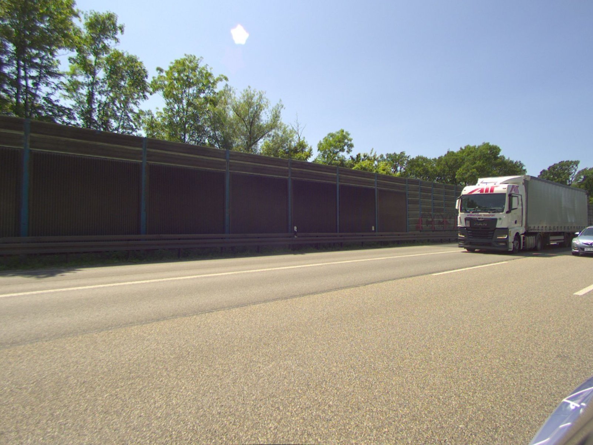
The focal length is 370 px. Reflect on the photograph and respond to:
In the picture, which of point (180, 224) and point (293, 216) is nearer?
point (180, 224)

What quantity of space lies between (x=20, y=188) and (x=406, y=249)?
17.8 m

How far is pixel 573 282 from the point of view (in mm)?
9559

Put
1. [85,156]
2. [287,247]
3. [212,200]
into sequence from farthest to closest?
[287,247]
[212,200]
[85,156]

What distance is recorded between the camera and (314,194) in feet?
70.5

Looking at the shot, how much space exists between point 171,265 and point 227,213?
18.7 feet

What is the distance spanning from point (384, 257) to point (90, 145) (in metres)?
12.4

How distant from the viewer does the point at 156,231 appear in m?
15.0

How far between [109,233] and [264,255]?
627 cm

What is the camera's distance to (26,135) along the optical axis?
1212cm

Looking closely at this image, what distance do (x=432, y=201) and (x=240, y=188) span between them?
61.7 feet

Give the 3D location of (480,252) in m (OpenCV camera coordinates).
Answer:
(9.09, 1.43, 18.75)

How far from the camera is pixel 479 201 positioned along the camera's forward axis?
67.0 ft

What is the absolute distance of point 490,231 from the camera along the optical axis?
62.2ft

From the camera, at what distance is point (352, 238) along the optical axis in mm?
21681

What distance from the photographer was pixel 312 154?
104 feet

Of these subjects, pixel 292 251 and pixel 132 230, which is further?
pixel 292 251

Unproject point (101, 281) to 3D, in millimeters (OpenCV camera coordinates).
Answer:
(-4733, 1381, 8735)

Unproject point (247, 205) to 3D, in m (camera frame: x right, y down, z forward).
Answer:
(-2.47, -0.83, 18.14)

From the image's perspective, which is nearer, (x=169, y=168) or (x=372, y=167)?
(x=169, y=168)

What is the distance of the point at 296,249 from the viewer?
63.4ft

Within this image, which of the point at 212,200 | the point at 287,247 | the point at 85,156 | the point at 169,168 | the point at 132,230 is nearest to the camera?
the point at 85,156

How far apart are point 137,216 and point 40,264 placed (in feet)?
13.4
